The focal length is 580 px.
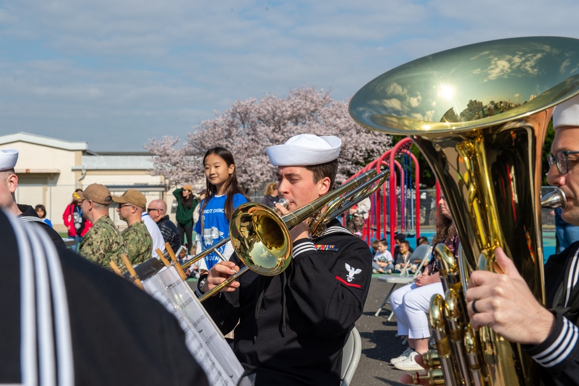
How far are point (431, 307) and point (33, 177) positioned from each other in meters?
38.2

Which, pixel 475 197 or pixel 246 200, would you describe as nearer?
pixel 475 197

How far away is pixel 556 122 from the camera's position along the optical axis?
1709 mm

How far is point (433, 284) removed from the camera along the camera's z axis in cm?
473

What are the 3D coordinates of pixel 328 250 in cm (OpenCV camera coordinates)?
(17, 25, 251)

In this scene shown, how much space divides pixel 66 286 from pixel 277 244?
168 centimetres

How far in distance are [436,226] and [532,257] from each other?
11.2 feet

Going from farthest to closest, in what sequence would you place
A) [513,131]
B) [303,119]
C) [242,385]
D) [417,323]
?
1. [303,119]
2. [417,323]
3. [242,385]
4. [513,131]

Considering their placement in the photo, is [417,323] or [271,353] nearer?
[271,353]

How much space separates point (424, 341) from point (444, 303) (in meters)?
3.42

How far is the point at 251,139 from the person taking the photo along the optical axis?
89.8ft

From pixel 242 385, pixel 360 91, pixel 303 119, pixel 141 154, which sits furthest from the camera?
pixel 141 154

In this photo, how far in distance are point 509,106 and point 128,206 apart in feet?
16.5

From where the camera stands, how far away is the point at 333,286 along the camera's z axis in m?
2.22

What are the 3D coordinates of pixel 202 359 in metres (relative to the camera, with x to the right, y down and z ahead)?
(-0.27, 0.51, 1.78)

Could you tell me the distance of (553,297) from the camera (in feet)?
5.59

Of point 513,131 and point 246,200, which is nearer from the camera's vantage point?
point 513,131

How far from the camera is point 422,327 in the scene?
461 cm

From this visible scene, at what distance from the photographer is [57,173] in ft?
118

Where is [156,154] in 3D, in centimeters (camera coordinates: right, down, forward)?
(-703, -203, 3041)

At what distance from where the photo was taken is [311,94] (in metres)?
28.3

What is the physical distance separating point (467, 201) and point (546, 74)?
40cm

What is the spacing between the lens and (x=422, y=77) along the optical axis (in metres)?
1.74
